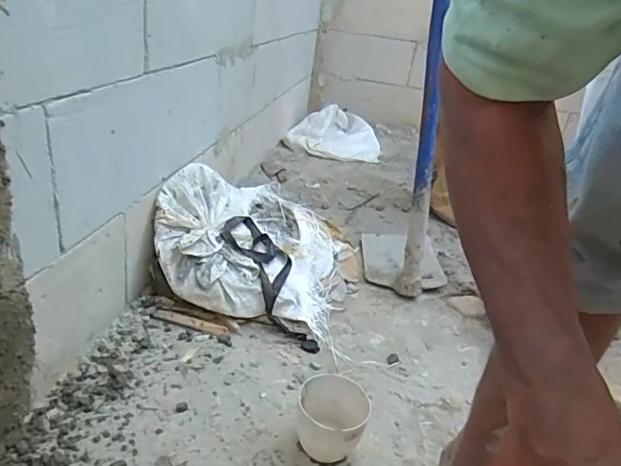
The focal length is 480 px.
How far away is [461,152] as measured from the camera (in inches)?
12.34

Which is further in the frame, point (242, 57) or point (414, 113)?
point (414, 113)

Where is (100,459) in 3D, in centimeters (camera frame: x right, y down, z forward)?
(-27.3, 29.3, 61.2)

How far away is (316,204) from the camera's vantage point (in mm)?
1496

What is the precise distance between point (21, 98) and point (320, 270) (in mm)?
630

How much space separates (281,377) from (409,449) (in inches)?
8.94

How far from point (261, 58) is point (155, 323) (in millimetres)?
955

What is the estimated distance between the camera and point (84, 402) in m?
0.686

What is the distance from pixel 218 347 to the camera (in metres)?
0.832

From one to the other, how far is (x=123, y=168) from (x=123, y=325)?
0.278 metres

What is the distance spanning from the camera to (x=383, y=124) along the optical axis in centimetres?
257.1

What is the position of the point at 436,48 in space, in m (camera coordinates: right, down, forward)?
(0.241, -0.354, 0.939)

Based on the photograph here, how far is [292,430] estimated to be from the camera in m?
0.688

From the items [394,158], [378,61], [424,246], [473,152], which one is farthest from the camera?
[378,61]

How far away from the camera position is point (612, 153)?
1.270 feet

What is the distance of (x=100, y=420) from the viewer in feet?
2.171

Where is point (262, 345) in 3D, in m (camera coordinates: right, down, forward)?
(-0.086, 0.200, 0.852)

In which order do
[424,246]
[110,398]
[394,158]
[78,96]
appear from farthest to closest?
[394,158], [424,246], [110,398], [78,96]

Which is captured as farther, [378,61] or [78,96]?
[378,61]

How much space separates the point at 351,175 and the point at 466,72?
150.2 cm

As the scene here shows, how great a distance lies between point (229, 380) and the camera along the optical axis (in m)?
0.766

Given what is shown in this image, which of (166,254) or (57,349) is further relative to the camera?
(166,254)

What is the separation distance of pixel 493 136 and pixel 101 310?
69.4cm
